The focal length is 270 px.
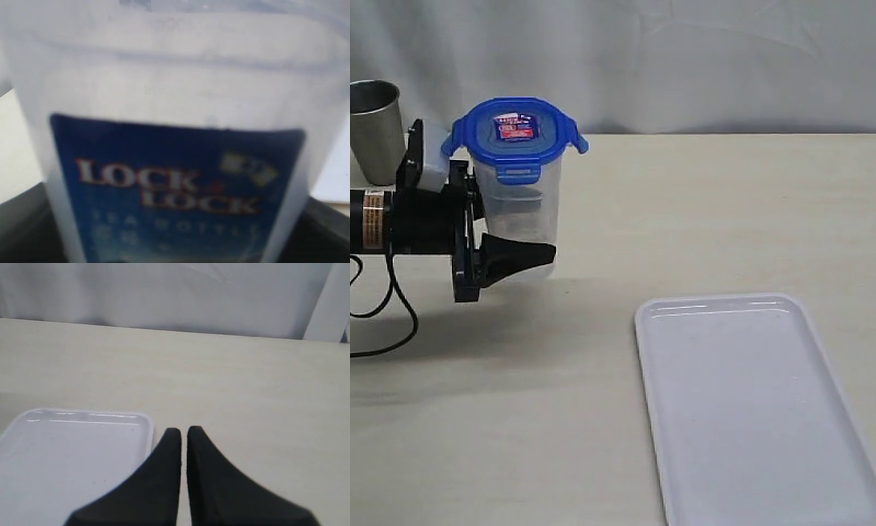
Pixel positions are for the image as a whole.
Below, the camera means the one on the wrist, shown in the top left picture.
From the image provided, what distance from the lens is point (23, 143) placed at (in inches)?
13.71

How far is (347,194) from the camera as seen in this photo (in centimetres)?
24.4

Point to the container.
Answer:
(175, 76)

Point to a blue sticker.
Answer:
(175, 191)

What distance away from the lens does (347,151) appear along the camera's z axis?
27.9cm

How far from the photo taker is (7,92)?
18.46 inches

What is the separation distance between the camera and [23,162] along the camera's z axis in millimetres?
320

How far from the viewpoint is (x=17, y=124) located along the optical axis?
0.39 m
